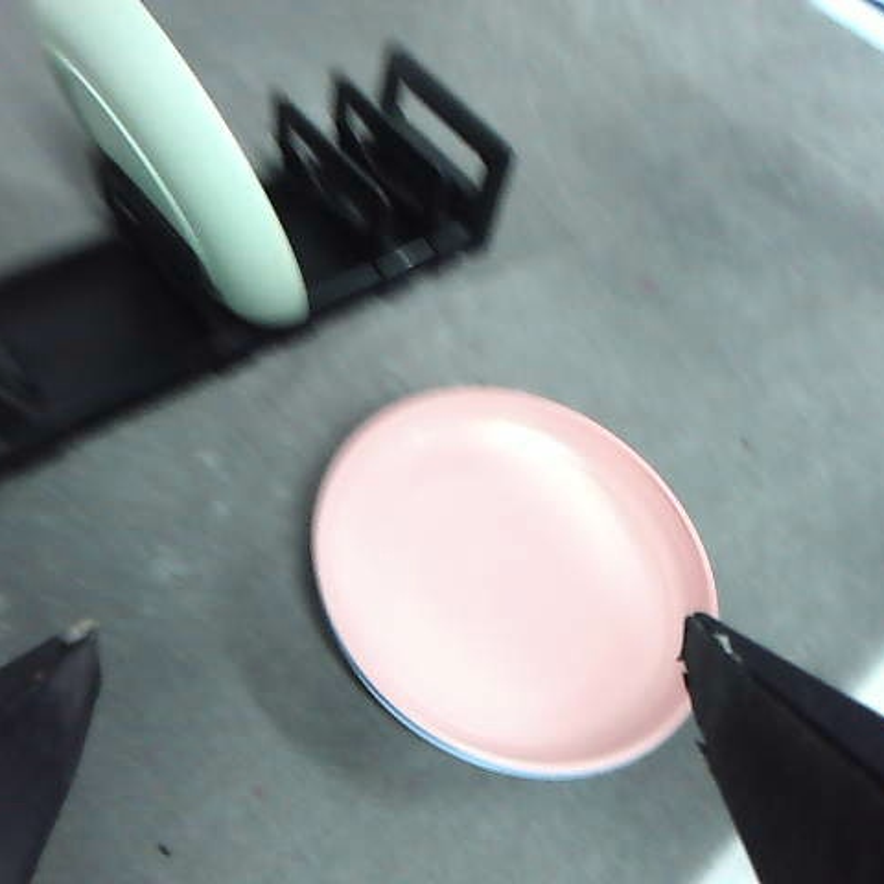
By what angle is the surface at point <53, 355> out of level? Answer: 1°
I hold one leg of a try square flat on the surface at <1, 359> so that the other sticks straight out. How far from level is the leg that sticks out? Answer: 43°
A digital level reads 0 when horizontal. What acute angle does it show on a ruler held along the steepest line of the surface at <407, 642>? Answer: 4°
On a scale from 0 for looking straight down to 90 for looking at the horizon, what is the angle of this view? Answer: 36°
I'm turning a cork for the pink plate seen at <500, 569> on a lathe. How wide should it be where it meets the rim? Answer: 19.6 centimetres
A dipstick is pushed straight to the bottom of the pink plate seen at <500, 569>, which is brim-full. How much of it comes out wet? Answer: 2.2 centimetres
